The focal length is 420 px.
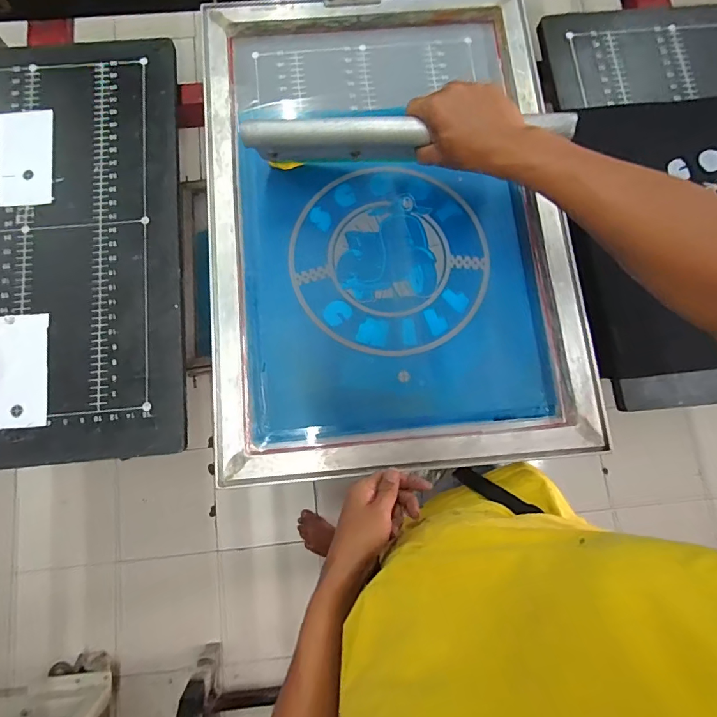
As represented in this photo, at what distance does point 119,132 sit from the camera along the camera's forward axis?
1.819 ft

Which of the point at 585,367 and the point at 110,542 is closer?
the point at 585,367

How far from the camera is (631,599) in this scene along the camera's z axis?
0.236 meters

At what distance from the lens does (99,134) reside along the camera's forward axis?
55.0 centimetres

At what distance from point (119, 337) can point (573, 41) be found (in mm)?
794

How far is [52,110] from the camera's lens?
552 millimetres

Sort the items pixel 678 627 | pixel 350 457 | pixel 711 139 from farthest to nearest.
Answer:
1. pixel 711 139
2. pixel 350 457
3. pixel 678 627

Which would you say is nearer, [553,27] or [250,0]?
[250,0]

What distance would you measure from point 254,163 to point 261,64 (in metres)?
0.164

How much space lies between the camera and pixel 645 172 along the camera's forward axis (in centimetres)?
34.8

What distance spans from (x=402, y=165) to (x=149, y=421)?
48.4 cm

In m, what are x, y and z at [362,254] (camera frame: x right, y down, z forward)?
(0.004, -0.143, 0.569)

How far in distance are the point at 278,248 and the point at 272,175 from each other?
0.363 ft

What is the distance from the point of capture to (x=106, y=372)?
20.31 inches

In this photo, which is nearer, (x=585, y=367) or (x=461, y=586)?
(x=461, y=586)

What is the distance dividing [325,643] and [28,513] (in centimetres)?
140.4

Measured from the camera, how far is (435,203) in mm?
587

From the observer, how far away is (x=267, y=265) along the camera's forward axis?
1.803 feet

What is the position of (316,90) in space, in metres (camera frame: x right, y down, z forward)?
(-0.064, -0.396, 0.593)

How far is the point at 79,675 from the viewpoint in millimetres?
1172

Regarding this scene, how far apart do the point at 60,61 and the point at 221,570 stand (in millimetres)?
1355

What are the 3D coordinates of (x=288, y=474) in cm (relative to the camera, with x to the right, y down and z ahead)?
(-8.4, 13.3, 50.1)

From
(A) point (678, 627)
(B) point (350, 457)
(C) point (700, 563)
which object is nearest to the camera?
(A) point (678, 627)
